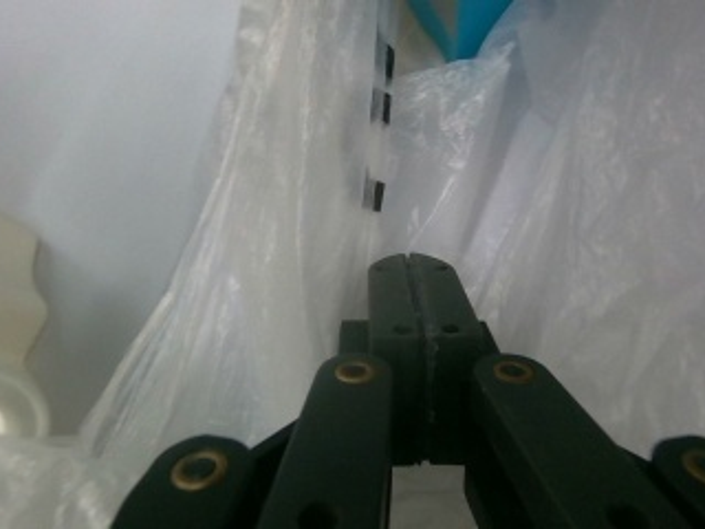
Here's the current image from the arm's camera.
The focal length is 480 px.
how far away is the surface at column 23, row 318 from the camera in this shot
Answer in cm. 11.7
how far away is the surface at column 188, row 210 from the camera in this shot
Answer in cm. 12.4
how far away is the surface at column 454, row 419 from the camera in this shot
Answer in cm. 7.8
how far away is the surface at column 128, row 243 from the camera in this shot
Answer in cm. 13.3
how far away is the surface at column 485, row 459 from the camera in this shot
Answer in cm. 6.9
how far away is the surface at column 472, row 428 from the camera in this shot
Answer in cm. 7.4
